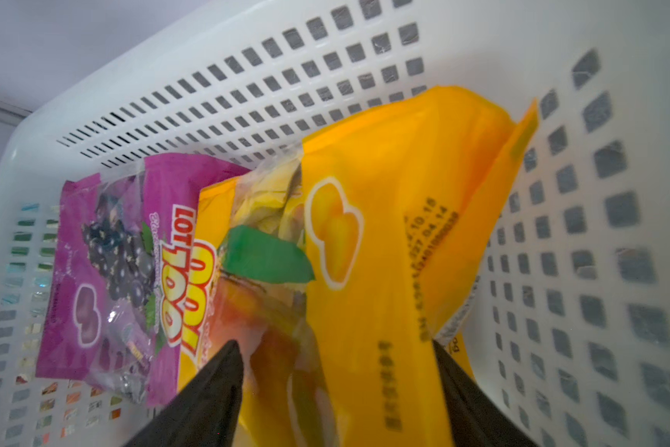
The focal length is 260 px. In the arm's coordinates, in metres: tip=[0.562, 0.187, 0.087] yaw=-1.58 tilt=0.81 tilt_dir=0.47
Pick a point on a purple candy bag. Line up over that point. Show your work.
Purple candy bag: pixel (105, 345)
Going straight down, the gripper lands at: (329, 358)
Gap right in the image: about -0.155 m
Gap up in the image: about -0.013 m (measured in the arm's xy plane; from this camera angle, the point appears above the landing spot)
Image right, in the arm's axes = (cos(yaw), sin(yaw)) = (cos(-1.58), sin(-1.58)) = (-0.009, -1.000)
Image up, in the arm's axes = (-sin(yaw), cos(yaw)) = (1.000, -0.009)
Move = gap right * image right + gap up * image up = -0.155 * (-0.009, -1.000) + (-0.013) * (1.000, -0.009) = (-0.012, 0.155) m
Goal = tip + move = (0.562, 0.187) + (-0.012, 0.155) = (0.550, 0.342) m
Distance to move = sqrt((-0.012)^2 + 0.155^2) = 0.155 m
Already lined up (within 0.02 m)? 0.155 >= 0.02, so no
